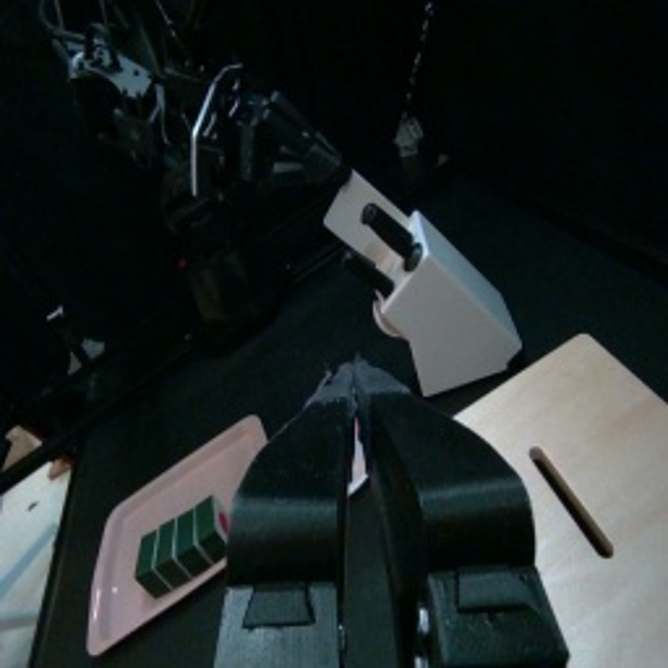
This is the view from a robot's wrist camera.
[request] Depth of pixel <450, 369> from the viewer (cm)? Tell me briefly.
[reply] Around 42.7 cm.
[request] Depth reading at pixel <400, 317> (cm)? Tell me briefly.
[reply] Somewhere near 40.5 cm.
[request] Tell me how far into the scene pixel <455, 335> sits, measured from the camera. Give it in cm. Tell me briefly.
[reply] Close to 41.1 cm.
[request] depth from camera for pixel <437, 377>
Give it in cm. Tell me briefly.
[reply] That's 43.0 cm.
[request] How far is pixel <476, 317> to pixel <455, 335> (cm)? Tell me briefly.
[reply] About 2.4 cm, straight-line.
[request] Looking from the camera, how much further away is pixel <178, 290> than pixel <476, 317> (cm)? Tell me briefly.
[reply] Roughly 36.8 cm.
[request] Could you tell me how far apart pixel <400, 317> and pixel <450, 369> really are (cm)? Tell me briefly.
[reply] I get 7.2 cm.
[request] How far from pixel <178, 290> is pixel <437, 377> (cm)? Tell me briefly.
[reply] Estimated: 53.6 cm.
